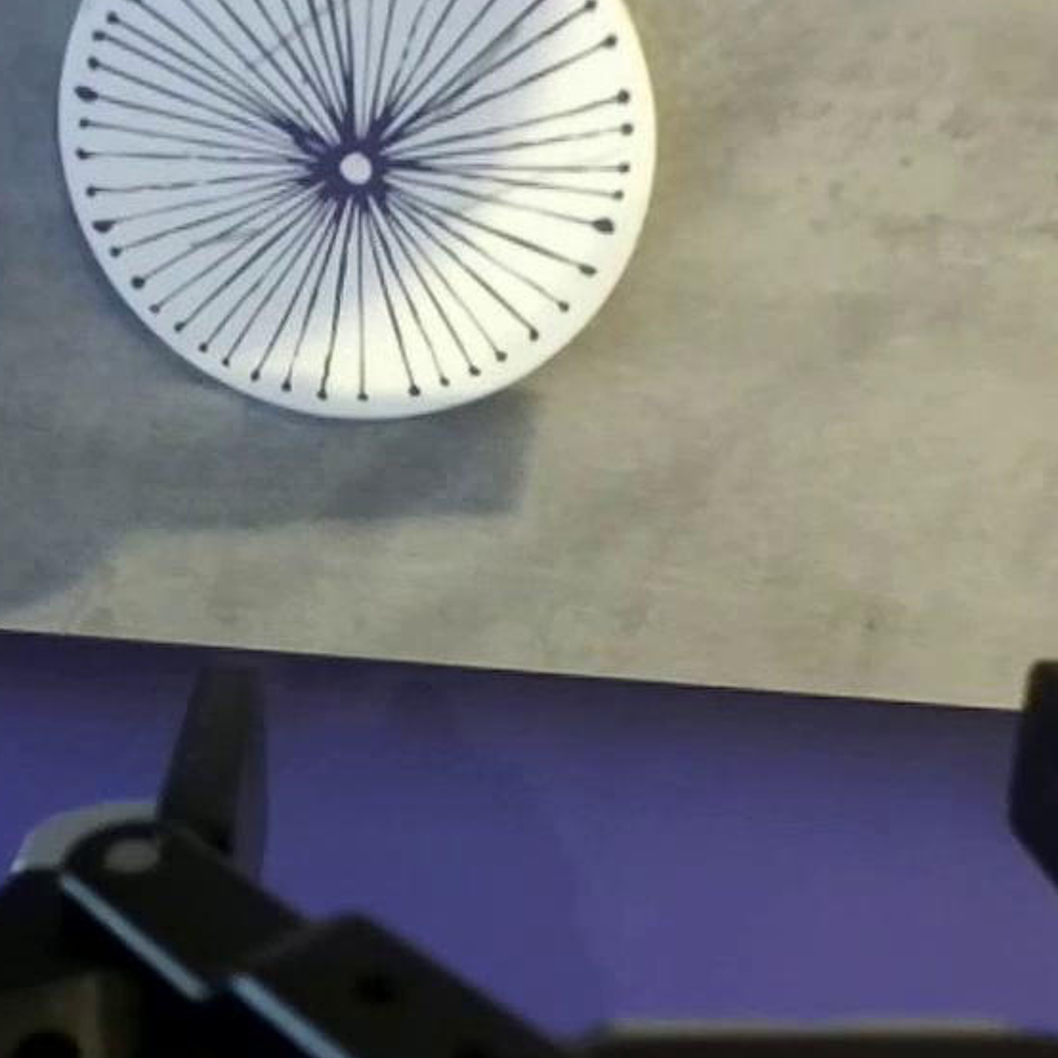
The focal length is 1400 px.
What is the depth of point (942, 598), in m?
0.304
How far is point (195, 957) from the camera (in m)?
0.101
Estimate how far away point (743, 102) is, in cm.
24.1
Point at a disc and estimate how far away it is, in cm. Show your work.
Position in the image: (354, 277)
Edge pixels: (58, 138), (655, 138)
Span in pixels = 655 − 58 = 597 px
Actual span ≈ 10.4 cm
Depth = focal length × actual span ÷ span in pixels = 1400 × 10.4 ÷ 597 = 24.4 cm
